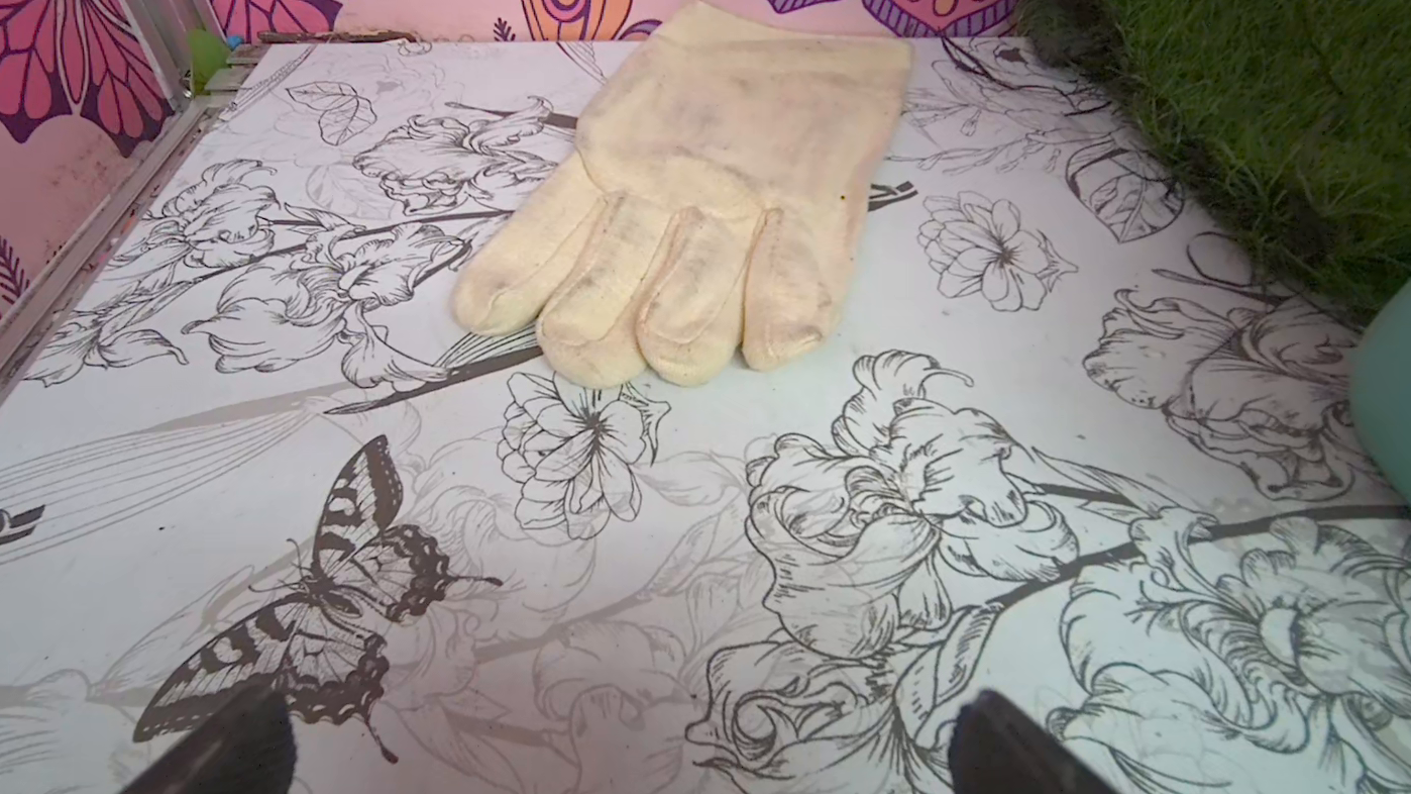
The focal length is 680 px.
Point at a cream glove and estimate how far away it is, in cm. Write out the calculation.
Location: (681, 200)
Edge pixels: (565, 160), (857, 248)
Span in pixels = √((857 − 565)² + (248 − 160)²) = 305 px
True span ≈ 12.8 cm
Distance = focal length × true span ÷ span in pixels = 680 × 12.8 ÷ 305 = 28.5 cm
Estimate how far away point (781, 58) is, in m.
0.352
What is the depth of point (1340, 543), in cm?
18.9
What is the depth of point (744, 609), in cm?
18.3
